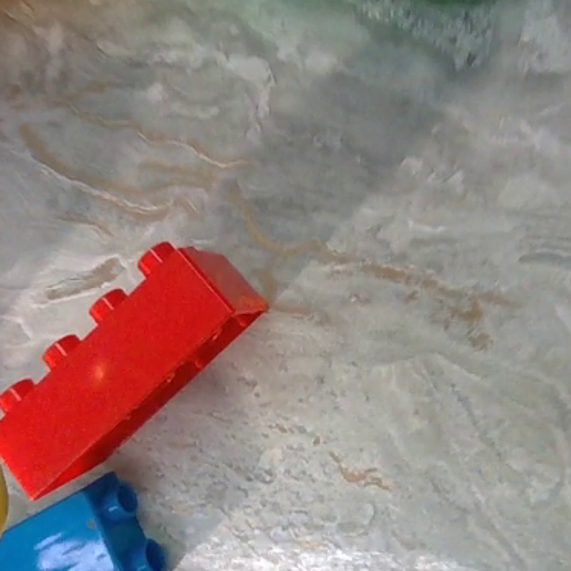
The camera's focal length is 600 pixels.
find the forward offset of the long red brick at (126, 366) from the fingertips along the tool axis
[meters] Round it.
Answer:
Approx. 0.04 meters.
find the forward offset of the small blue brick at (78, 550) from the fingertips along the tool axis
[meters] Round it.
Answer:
Approx. 0.03 meters.
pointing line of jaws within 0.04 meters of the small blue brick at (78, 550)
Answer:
No.
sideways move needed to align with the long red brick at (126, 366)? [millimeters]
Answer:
37 millimeters left.
